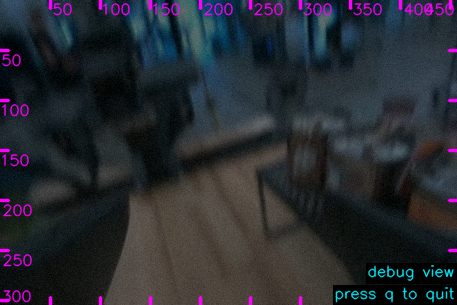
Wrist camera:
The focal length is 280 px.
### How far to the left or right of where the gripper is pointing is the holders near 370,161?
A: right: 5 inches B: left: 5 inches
A

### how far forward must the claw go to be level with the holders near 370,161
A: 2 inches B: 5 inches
B

